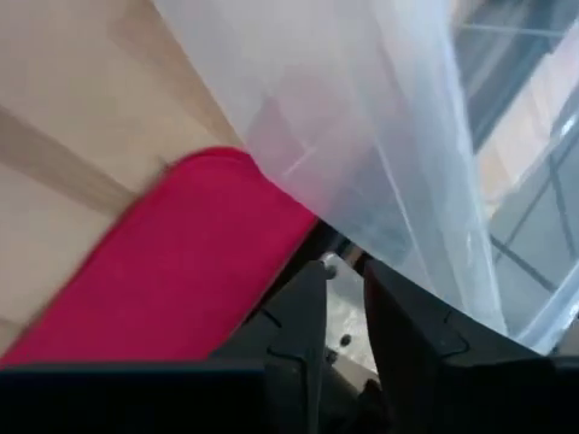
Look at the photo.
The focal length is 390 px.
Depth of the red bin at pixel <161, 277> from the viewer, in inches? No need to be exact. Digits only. 8
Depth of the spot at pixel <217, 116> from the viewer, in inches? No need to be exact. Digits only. 8
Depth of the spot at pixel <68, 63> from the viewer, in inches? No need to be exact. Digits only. 6
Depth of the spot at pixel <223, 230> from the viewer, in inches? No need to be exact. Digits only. 8
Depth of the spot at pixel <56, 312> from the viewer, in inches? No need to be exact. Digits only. 7
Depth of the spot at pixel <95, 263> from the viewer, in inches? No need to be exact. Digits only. 7
